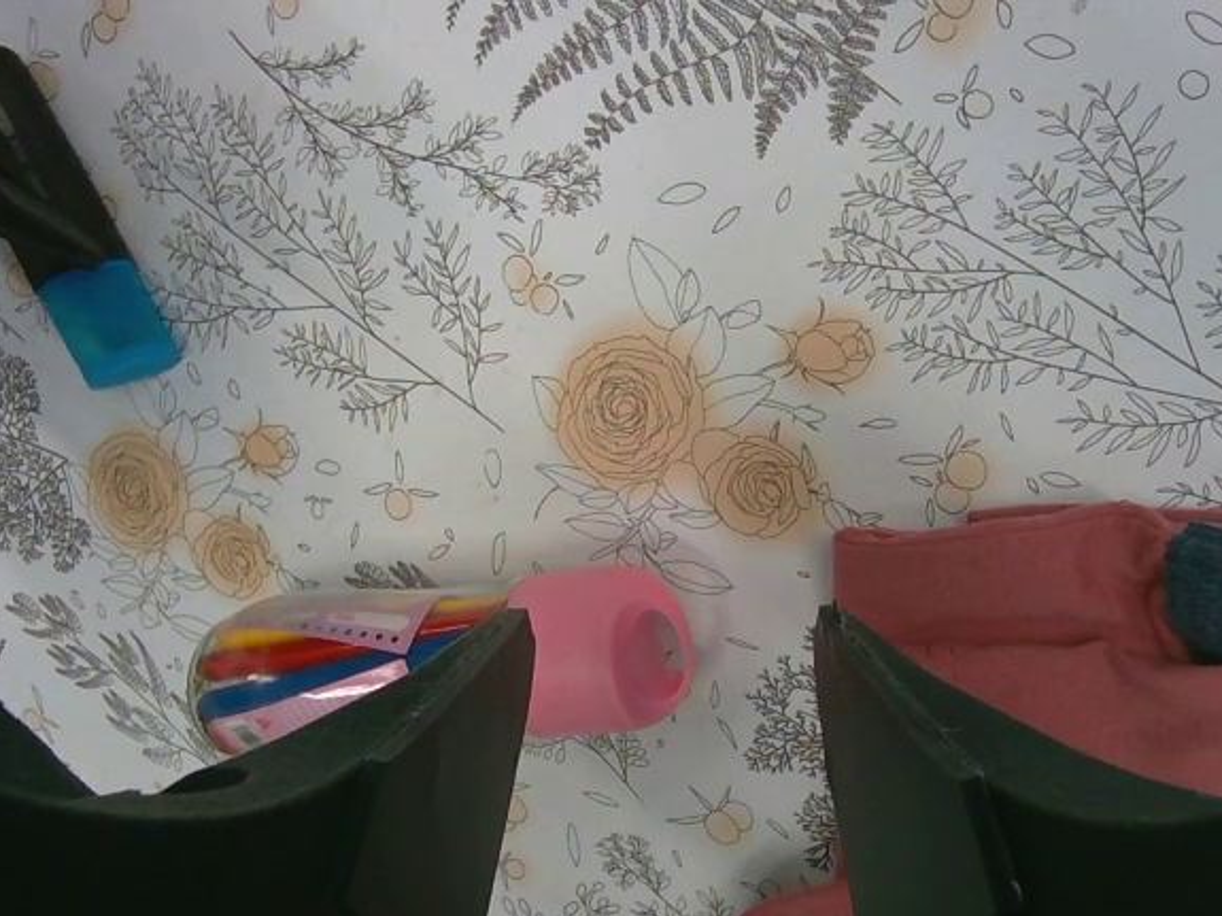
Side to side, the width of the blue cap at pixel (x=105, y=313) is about 28 millimetres.
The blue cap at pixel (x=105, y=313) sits 247 millimetres from the camera.
